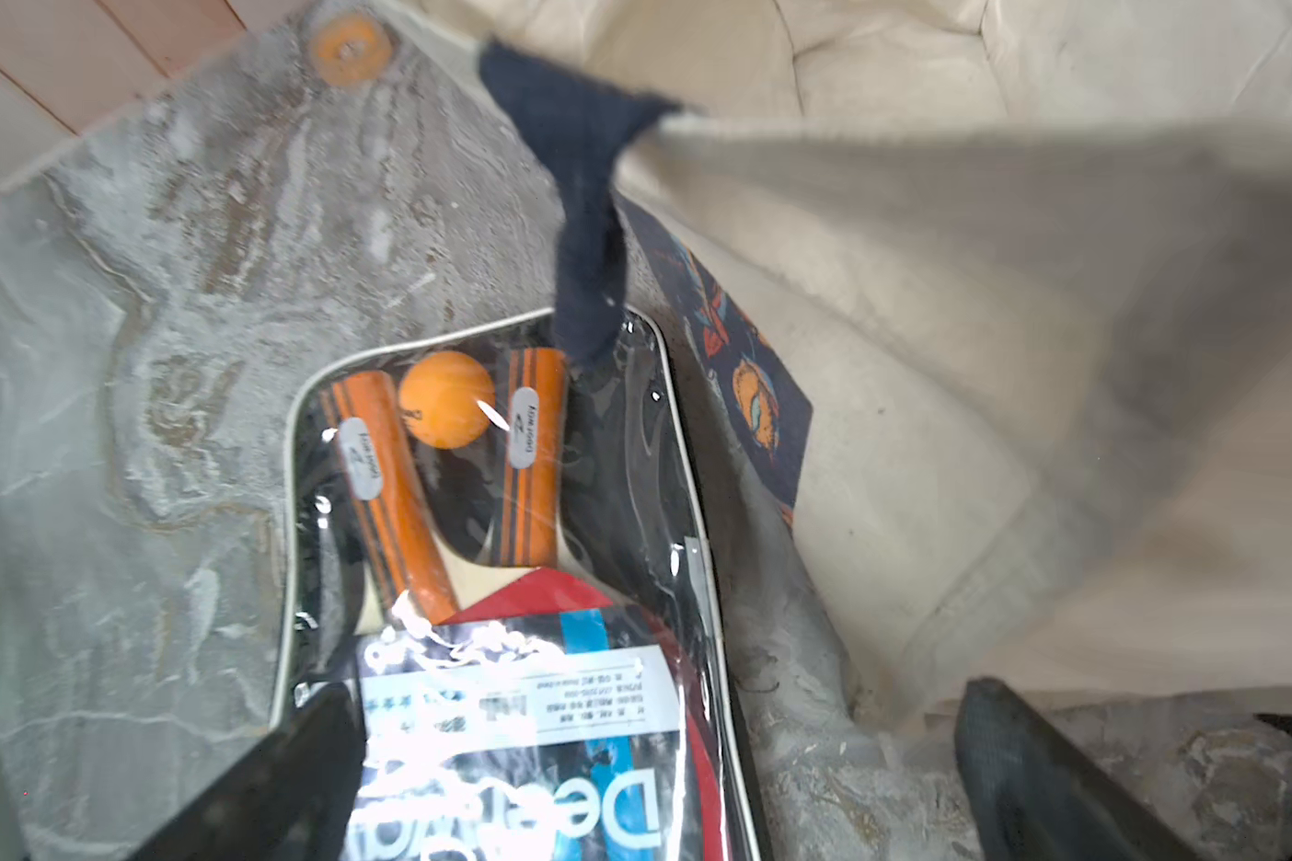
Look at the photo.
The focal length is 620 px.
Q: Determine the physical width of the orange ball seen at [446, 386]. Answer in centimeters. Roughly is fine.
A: 4 centimetres
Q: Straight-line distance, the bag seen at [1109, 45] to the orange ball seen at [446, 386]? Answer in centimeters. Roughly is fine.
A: 31 centimetres
